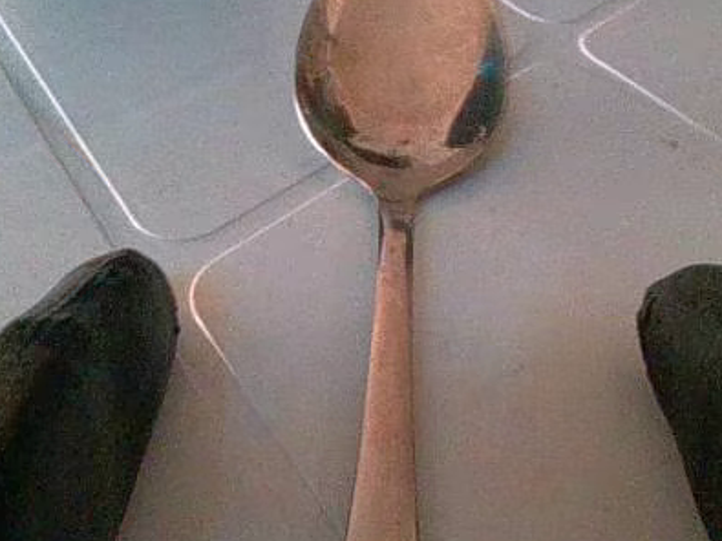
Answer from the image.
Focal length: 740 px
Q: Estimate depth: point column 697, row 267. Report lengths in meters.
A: About 0.094 m.
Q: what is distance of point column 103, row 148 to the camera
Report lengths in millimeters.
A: Approximately 133 mm.
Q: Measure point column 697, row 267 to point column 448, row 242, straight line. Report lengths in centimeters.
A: I get 4.1 cm.
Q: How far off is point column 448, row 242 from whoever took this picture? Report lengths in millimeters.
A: Maybe 124 mm.
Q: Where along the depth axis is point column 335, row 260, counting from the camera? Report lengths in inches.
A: It's roughly 4.6 in from the lens.
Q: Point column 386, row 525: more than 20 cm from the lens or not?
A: no
